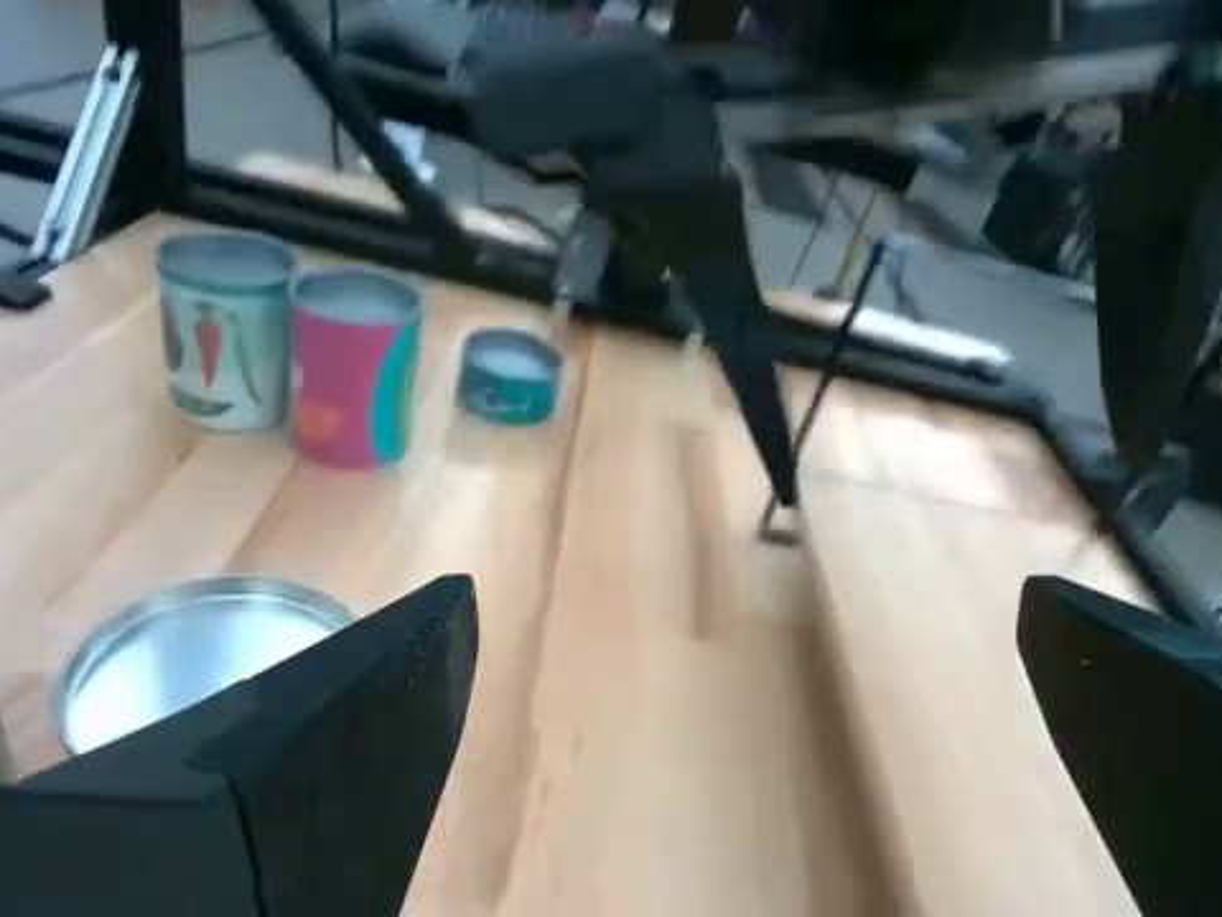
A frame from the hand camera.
Prompt: The can at pixel x=222, y=268 — how wide is it in reality?
Response: 0.058 m

Prompt: Length of the can at pixel x=222, y=268?
Response: 0.100 m

